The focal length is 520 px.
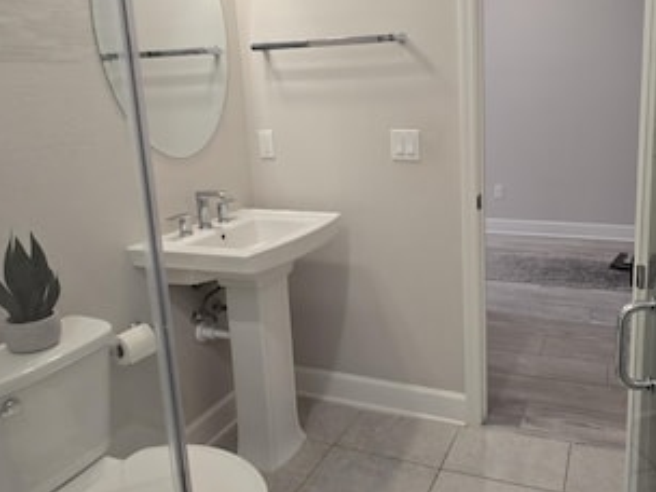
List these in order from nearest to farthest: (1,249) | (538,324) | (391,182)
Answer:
(1,249) → (391,182) → (538,324)

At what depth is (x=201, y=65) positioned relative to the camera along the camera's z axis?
204cm

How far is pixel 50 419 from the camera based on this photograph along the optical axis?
3.94 ft

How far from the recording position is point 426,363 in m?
2.13

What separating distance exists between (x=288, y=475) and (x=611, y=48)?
3.70m

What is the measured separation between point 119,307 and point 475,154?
1.20 m

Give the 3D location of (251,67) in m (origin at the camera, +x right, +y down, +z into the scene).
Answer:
(-0.28, -0.74, 2.16)

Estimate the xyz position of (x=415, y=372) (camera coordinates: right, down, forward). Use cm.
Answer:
(39, 51, 216)

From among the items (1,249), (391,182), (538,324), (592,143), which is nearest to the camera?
(1,249)

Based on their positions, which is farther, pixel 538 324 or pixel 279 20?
pixel 538 324

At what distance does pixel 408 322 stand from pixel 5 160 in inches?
57.1

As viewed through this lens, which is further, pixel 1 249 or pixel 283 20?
pixel 283 20

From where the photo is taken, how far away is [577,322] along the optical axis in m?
2.80

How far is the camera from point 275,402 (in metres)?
2.03

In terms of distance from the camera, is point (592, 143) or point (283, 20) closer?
point (283, 20)

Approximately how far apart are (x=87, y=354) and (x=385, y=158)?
1174 millimetres

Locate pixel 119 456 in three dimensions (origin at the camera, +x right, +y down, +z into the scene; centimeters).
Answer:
(-43, 45, 131)

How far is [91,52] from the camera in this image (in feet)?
4.06

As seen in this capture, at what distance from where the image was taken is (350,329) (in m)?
2.27

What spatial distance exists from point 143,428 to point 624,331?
3.41 feet

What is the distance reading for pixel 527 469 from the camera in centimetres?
183

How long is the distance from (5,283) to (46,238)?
0.39 ft

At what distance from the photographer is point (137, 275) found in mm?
1209
